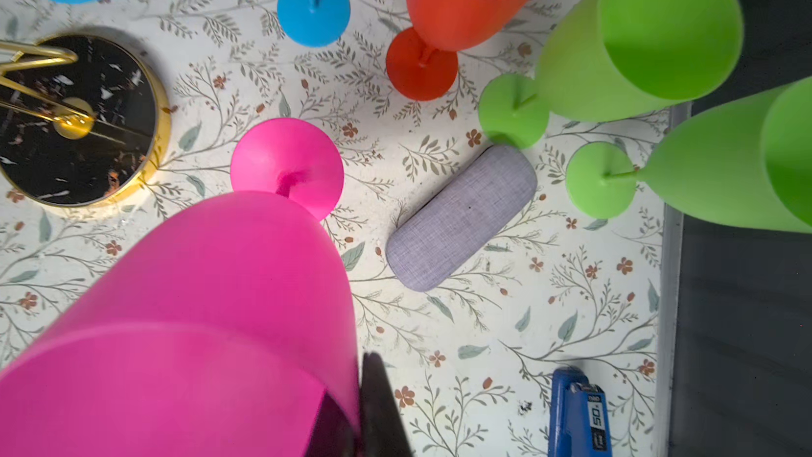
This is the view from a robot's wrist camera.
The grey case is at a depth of 29.7 centimeters.
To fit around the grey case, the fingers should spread 5.9 centimeters.
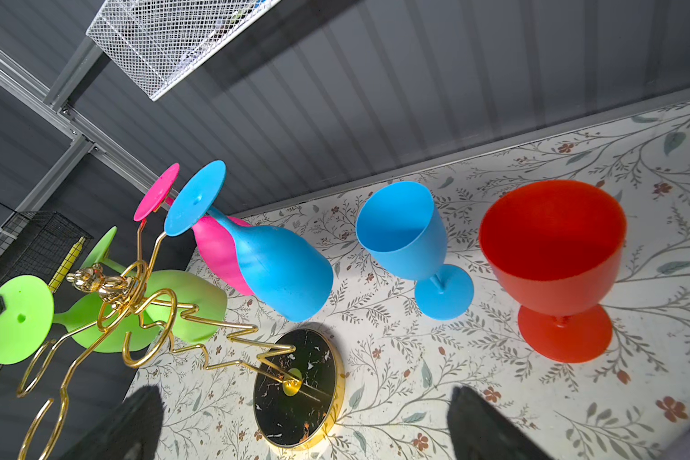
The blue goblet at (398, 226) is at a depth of 36.2 centimeters.
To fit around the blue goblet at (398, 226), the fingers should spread 6.7 centimeters.
